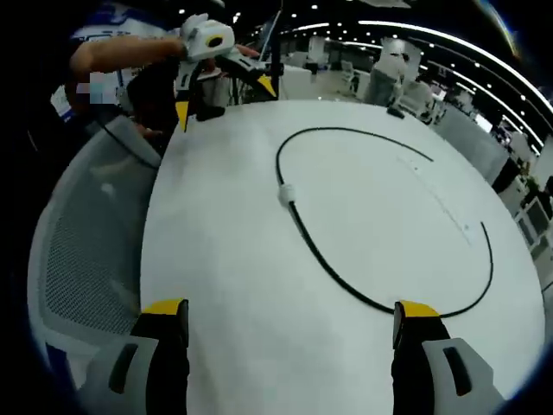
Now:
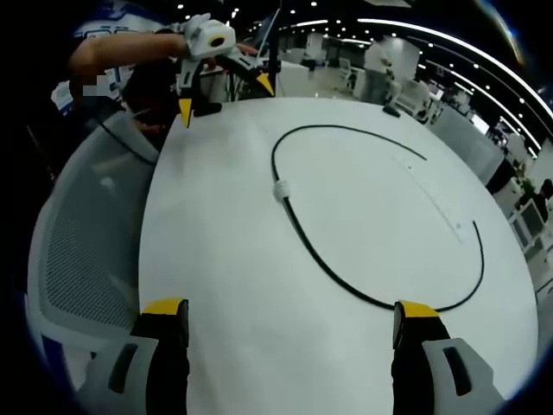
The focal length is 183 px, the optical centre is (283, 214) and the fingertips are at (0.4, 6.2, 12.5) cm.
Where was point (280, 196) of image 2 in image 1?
[285, 201]
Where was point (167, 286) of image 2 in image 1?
[169, 289]
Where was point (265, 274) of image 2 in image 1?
[271, 278]
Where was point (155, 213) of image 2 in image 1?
[157, 218]
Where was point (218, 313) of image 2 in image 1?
[221, 315]
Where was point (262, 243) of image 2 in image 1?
[267, 247]
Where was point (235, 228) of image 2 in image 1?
[240, 232]
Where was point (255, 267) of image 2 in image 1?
[260, 271]
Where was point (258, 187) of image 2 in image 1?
[263, 191]
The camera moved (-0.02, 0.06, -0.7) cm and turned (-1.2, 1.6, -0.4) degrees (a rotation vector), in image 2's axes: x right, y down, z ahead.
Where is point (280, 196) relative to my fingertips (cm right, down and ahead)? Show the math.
Same point in image 1: (285, 201)
Lens distortion: small
Corrected for the turn = (285, 201) rotated by (1.2, -1.6, 0.4) degrees = (280, 197)
Shift in y = 197 − 196 = 1 px, too small to triangulate
Depth ≈ 28.5 cm
Right of the camera = (x − centre x) × depth ÷ focal length = (280 − 283) × 28.5 ÷ 183 = -0.5 cm
Down from the camera = (y − centre y) × depth ÷ focal length = (196 − 214) × 28.5 ÷ 183 = -2.8 cm
Offset = (right, down, depth) − fingertips = (-0.5, -2.8, 28.5) − (0.4, 6.2, 12.5) = (-0.9, -9.0, 16.0) cm
Would closing now pinch that exact spot? no
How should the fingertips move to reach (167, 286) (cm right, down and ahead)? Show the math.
Same point in image 1: (169, 289)
Lens distortion: too large to triangulate
Depth ≈ 18.3 cm
Right of the camera ≈ -14.5 cm
Down from the camera ≈ 9.0 cm
Offset = (right, down, depth) − fingertips = (-14.5, 9.0, 18.3) − (0.4, 6.2, 12.5) = (-14.9, 2.8, 5.8) cm
Would closing now pinch that exact spot? no
